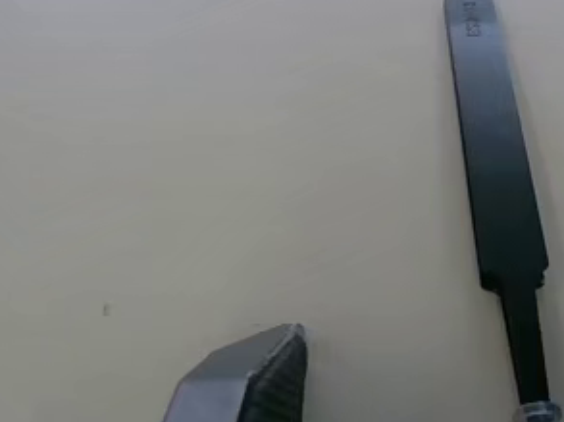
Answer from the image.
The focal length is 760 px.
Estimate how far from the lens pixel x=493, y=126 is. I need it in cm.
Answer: 12
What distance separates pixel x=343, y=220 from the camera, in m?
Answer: 0.12
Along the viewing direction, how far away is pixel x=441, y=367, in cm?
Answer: 10
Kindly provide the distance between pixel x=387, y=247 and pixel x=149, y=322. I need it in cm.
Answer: 4
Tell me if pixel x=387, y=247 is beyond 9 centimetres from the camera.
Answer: yes
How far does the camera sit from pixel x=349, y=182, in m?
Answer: 0.12
